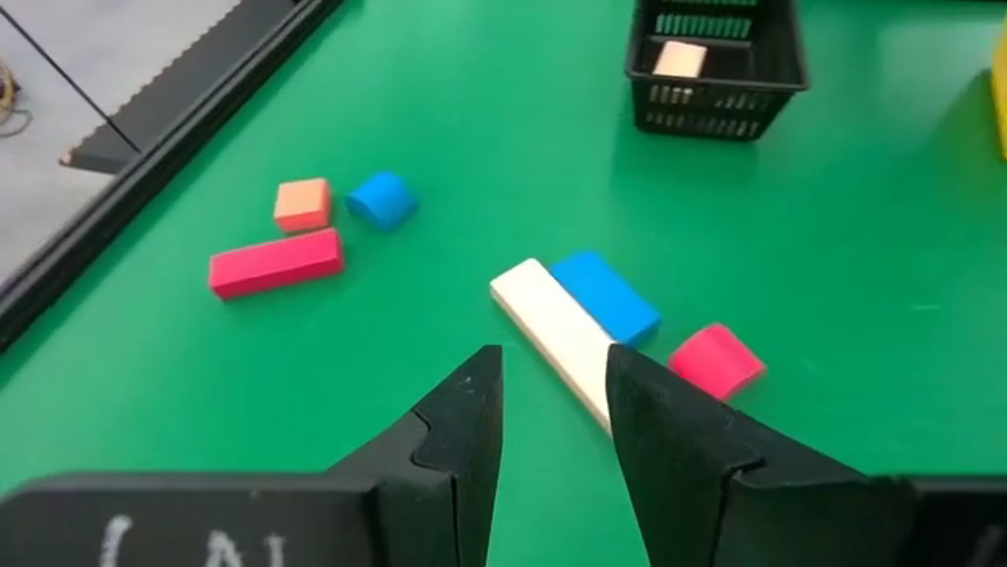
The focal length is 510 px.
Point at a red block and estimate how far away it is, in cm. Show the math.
Position in the image: (716, 361)
Opposite edges: (688, 337), (741, 389)
Apparent size = √((741 − 688)² + (389 − 337)²) = 74 px
Actual size ≈ 3.3 cm
Depth = focal length × actual size / apparent size = 510 × 3.3 / 74 = 22.7 cm
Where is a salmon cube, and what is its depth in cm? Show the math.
Position in the image: (302, 202)
Opposite edges: (274, 205), (331, 205)
Apparent size = 331 − 274 = 57 px
Actual size ≈ 3.6 cm
Depth = focal length × actual size / apparent size = 510 × 3.6 / 57 = 32.2 cm
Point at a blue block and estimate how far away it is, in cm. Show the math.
Position in the image: (606, 295)
Opposite edges: (567, 257), (645, 335)
Apparent size = √((645 − 567)² + (335 − 257)²) = 110 px
Actual size ≈ 6.2 cm
Depth = focal length × actual size / apparent size = 510 × 6.2 / 110 = 28.7 cm
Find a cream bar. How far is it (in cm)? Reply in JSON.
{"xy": [551, 333], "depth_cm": 26.0}
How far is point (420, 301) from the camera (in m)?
0.296
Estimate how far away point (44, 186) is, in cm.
178.7
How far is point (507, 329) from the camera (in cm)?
28.2
